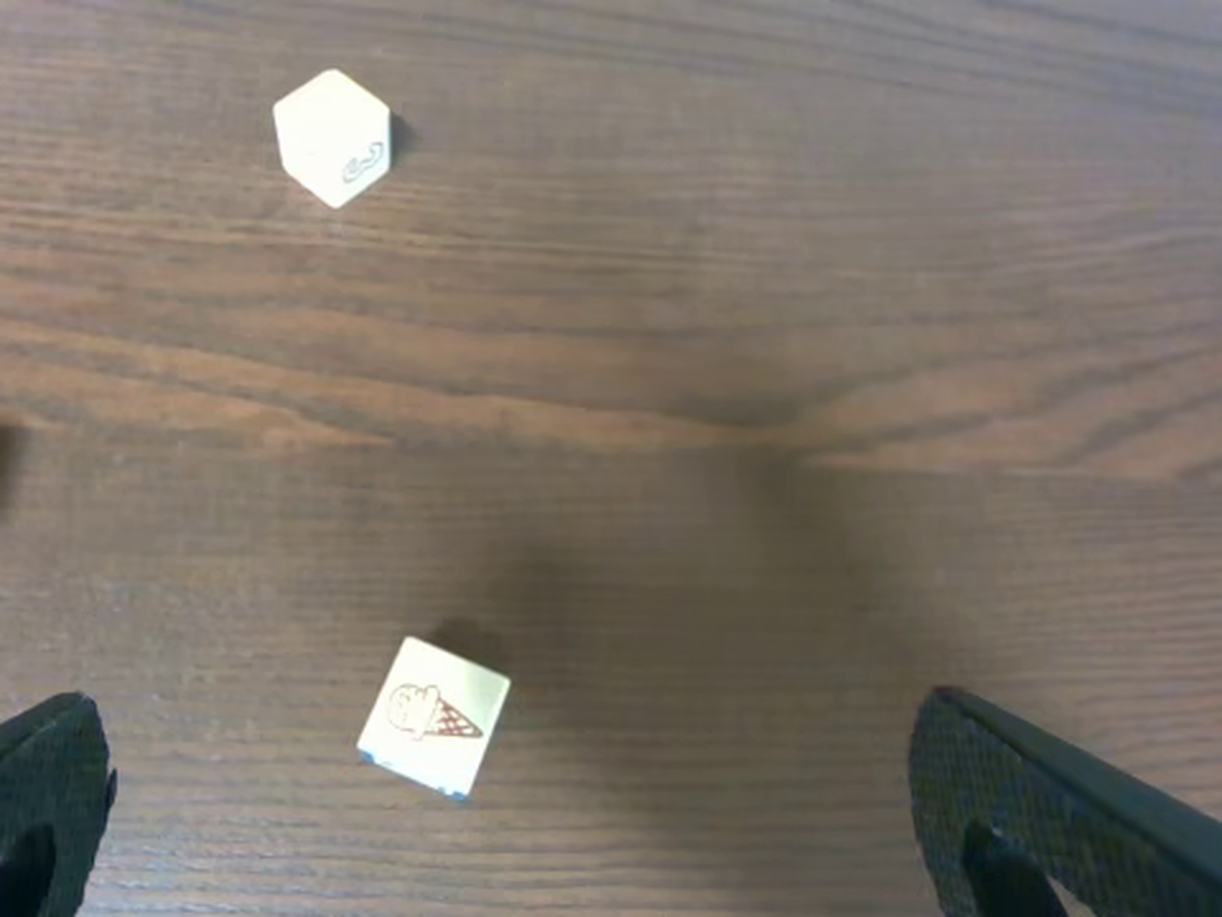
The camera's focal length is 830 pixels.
The plain whitish cube at (332,118) doesn't move. Which direction in the frame, up or down, does the ice cream drawing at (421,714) have to travel to reach it?
up

Hey, can you tell me if the plain whitish cube at (332,118) is wider than 2 cm? Answer yes or no.
Yes.

